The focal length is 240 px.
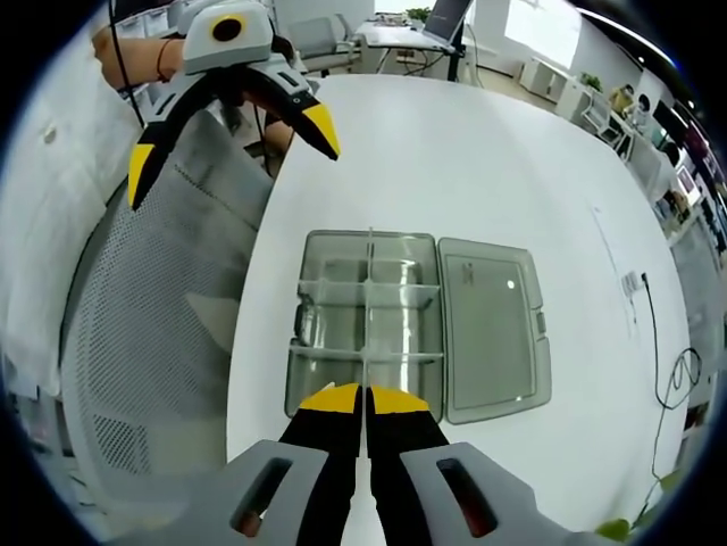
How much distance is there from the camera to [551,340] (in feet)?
0.68

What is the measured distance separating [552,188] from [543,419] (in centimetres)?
37.5

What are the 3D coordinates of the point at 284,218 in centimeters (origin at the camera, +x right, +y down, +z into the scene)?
(-10.0, -7.3, 28.1)

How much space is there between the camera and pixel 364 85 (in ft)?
1.54

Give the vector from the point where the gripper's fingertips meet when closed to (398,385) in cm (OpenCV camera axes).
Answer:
(2.6, 3.4, 7.3)

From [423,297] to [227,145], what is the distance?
11.57 inches

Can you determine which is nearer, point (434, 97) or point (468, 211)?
point (468, 211)

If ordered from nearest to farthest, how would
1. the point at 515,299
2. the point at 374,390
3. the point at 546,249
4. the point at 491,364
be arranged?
1. the point at 374,390
2. the point at 491,364
3. the point at 515,299
4. the point at 546,249

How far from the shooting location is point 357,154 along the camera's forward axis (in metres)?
0.33

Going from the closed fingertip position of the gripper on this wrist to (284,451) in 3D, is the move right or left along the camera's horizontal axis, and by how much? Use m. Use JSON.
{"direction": "left", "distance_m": 0.027}

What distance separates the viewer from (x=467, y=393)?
0.555ft

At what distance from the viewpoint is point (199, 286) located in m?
0.22

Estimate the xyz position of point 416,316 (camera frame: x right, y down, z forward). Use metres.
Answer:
(0.050, 0.038, 0.225)

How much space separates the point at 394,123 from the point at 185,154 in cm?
35.0

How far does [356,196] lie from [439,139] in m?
0.20

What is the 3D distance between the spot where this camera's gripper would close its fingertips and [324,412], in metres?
0.05

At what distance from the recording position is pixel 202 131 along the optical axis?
19.8 cm

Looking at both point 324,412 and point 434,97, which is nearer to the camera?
point 324,412

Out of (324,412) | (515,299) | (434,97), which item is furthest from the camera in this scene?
(434,97)

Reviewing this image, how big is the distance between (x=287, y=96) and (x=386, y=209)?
17.6 centimetres

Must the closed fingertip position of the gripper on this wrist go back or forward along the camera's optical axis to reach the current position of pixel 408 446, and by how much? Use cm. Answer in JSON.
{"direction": "back", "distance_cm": 6.6}

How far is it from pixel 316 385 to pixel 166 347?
0.15 metres

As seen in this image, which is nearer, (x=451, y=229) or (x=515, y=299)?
(x=515, y=299)

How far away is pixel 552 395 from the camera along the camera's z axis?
182 millimetres

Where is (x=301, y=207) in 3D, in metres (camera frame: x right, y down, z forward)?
(-0.080, -0.089, 0.288)

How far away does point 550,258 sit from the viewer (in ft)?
0.83

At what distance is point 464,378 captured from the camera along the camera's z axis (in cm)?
17.4
